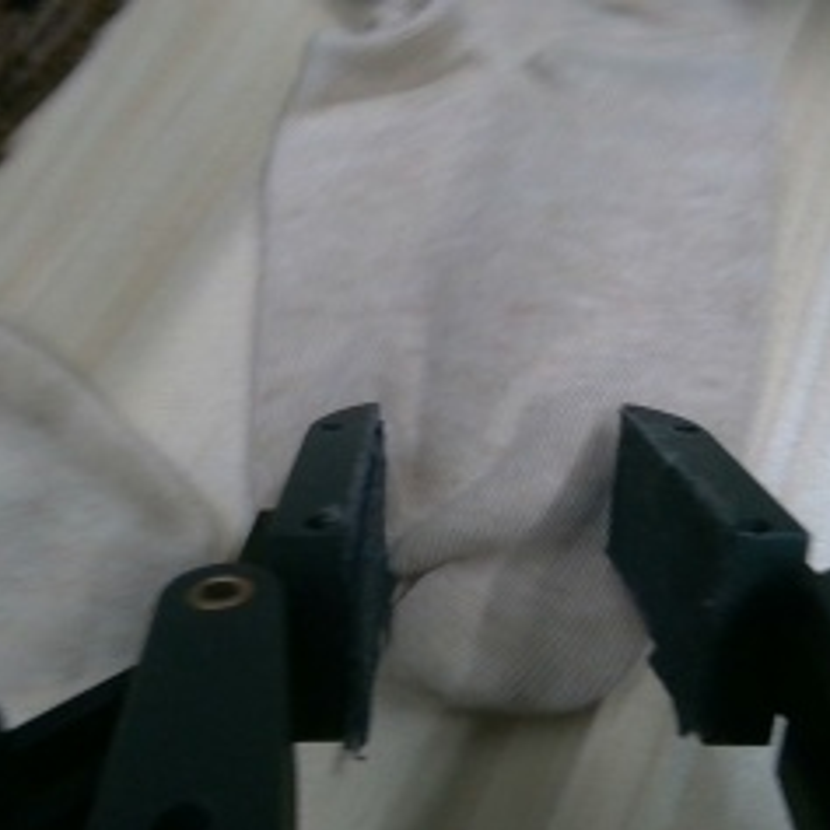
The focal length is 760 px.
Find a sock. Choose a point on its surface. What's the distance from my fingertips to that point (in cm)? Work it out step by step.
Where the fingertips would meet: at (499, 471), depth: about 11.4 cm
Sock: at (520, 201), depth: about 12.2 cm
Forward = object depth - fingertip depth = 12.2 - 11.4 = 0.8 cm
Right of the fingertips: about 0.4 cm
Down from the fingertips: about -4.3 cm
Distance = sqrt(forward^2 + right^2 + down^2) = sqrt(0.8^2 + 0.4^2 + (-4.3)^2) = 4.4 cm
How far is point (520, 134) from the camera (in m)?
0.130
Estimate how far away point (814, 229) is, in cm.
13.3
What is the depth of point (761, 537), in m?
0.068
